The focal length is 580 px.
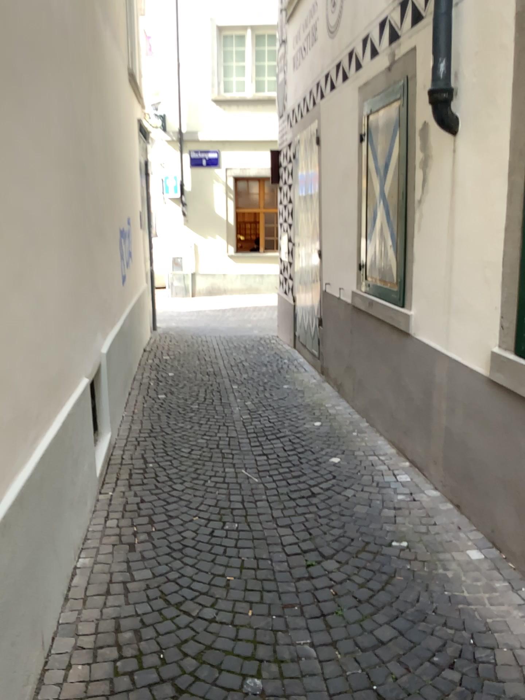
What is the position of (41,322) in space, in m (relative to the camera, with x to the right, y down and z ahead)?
(-0.88, -0.08, 2.31)

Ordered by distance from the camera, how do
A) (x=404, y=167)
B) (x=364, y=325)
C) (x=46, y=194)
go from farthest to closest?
1. (x=364, y=325)
2. (x=404, y=167)
3. (x=46, y=194)

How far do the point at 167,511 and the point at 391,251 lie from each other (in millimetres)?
2441

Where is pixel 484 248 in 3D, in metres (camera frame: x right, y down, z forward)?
(1.13, -0.47, 2.94)

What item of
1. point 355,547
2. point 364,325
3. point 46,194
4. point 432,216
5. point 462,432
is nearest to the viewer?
point 46,194

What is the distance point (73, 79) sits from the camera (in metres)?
3.13

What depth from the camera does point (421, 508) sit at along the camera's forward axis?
134 inches

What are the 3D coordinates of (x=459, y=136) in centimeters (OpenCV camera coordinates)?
(106, -111, 311)

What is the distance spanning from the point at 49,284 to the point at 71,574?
1.34m

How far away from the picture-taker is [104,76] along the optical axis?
15.4ft

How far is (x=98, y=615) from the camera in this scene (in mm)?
2428

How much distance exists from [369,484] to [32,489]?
7.68 ft

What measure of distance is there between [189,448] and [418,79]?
9.81 ft

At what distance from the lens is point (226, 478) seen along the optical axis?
3912mm

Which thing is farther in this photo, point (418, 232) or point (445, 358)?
point (418, 232)

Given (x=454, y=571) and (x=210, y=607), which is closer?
(x=210, y=607)

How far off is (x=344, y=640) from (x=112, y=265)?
340 centimetres

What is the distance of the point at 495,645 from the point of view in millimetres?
2277

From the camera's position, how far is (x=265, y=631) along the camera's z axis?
94.3 inches

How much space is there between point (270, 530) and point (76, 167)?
2266mm

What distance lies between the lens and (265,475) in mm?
3967

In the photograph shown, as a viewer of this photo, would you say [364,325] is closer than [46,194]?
No

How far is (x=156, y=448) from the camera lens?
4379mm
